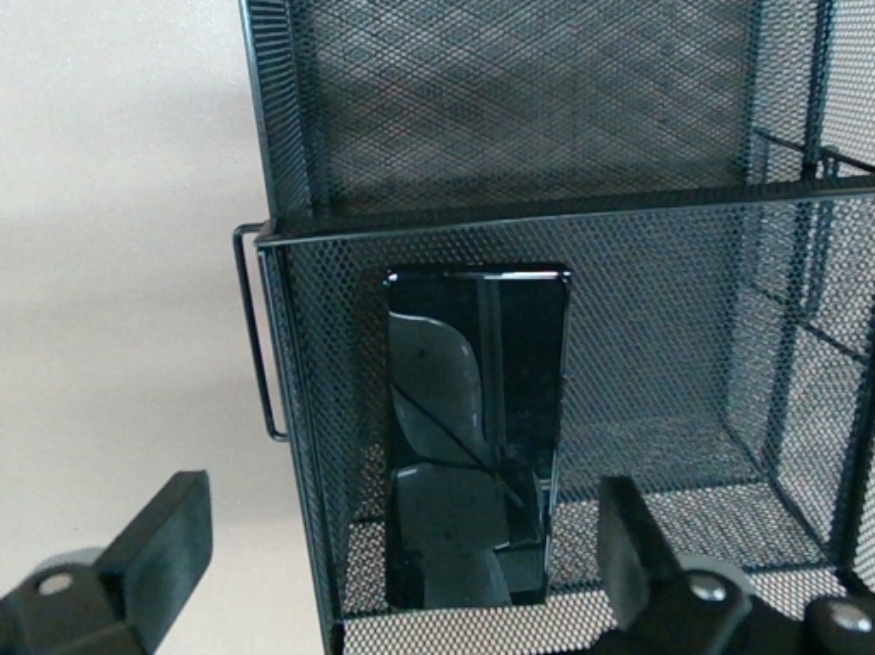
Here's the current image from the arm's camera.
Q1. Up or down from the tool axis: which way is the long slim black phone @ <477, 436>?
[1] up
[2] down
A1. 2

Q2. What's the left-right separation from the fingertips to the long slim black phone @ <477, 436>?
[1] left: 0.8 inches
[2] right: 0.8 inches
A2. 2

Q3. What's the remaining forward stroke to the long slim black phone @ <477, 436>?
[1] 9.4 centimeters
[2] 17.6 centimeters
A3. 1

